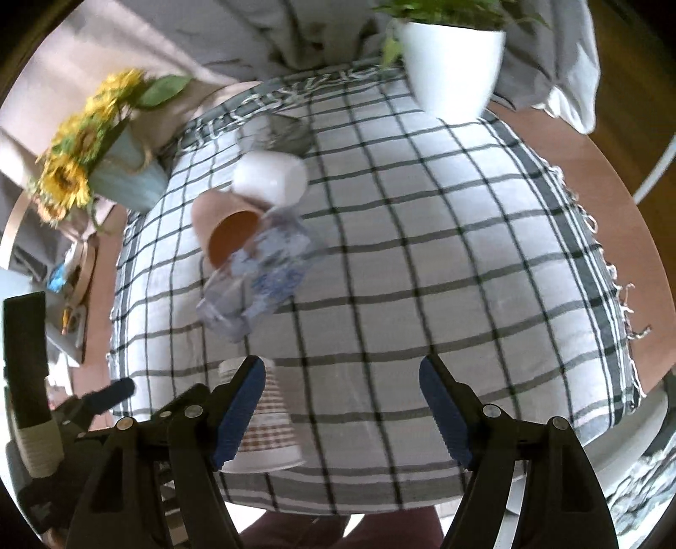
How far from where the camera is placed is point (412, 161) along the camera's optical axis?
0.908 ft

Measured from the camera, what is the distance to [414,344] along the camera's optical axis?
214mm

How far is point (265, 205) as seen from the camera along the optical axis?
25.9 cm

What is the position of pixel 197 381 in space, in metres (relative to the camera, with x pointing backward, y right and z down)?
(-0.251, -0.165, 0.103)

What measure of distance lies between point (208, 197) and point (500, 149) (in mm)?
363

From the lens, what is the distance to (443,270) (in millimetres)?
228

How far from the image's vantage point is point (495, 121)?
0.875ft

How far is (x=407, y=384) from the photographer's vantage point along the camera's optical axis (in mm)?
204

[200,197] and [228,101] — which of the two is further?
[228,101]

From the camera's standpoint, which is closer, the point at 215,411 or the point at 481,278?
the point at 215,411

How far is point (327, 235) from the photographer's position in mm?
269

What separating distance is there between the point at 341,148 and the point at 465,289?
23.8 cm

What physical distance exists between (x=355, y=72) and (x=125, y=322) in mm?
581

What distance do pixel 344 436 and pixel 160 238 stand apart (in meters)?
0.394

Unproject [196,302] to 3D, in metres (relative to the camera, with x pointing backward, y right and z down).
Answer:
(-0.284, -0.178, 0.015)

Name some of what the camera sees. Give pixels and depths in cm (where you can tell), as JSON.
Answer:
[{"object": "white cup", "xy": [272, 178], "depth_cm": 24.4}, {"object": "checked cloth", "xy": [444, 253], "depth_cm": 23.3}, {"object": "white plant pot", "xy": [454, 63]}, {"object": "round wooden table", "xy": [612, 190]}, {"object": "sunflower vase", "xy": [110, 168]}, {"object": "clear glass mug", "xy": [257, 275]}]

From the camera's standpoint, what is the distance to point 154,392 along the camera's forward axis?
26.0cm

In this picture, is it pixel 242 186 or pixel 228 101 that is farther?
pixel 228 101
